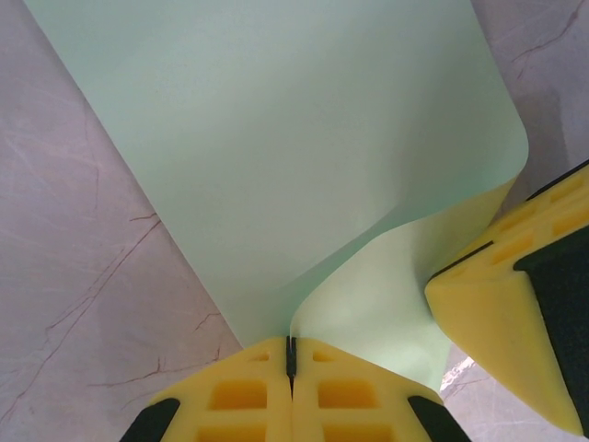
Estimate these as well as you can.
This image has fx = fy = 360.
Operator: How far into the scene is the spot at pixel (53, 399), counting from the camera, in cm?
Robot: 8.6 cm.
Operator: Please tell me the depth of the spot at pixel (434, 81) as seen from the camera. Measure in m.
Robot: 0.096 m.
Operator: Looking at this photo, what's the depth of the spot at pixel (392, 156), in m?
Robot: 0.096 m.
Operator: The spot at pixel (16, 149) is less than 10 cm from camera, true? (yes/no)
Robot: Yes.
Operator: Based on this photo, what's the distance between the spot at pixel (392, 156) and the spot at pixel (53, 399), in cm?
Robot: 10.4 cm.
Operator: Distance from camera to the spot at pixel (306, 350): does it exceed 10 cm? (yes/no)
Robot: No.
